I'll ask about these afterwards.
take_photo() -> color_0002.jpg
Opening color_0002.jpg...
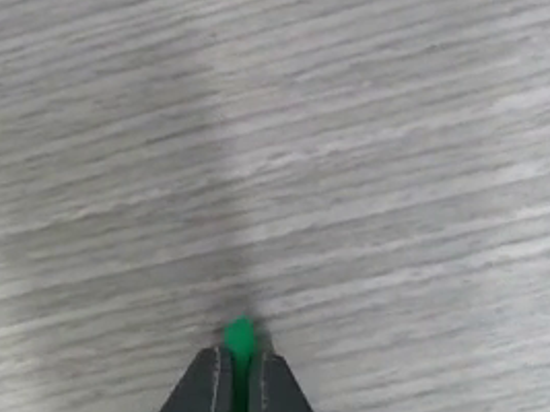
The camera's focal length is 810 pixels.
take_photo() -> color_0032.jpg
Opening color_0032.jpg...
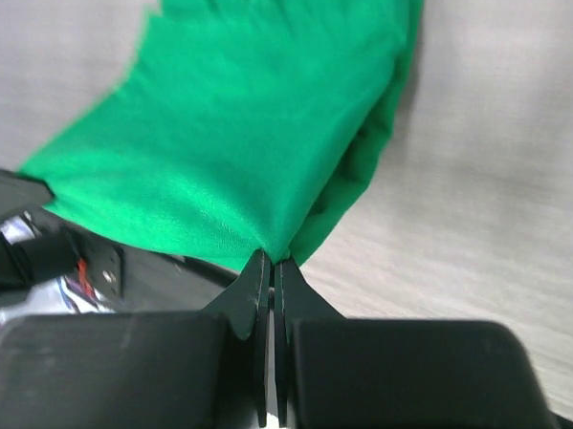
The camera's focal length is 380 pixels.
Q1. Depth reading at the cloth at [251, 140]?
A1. 22.3 cm.

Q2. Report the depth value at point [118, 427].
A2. 2.9 cm.

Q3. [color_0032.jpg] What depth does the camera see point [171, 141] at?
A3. 23.6 cm.

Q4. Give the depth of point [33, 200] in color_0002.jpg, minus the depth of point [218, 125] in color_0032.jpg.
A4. -9.7 cm.

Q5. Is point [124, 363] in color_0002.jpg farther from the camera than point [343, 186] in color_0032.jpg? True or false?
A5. False.

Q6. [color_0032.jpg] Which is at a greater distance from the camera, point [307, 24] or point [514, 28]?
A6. Point [307, 24].

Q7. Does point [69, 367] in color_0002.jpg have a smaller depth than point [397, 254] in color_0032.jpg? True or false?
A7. True.

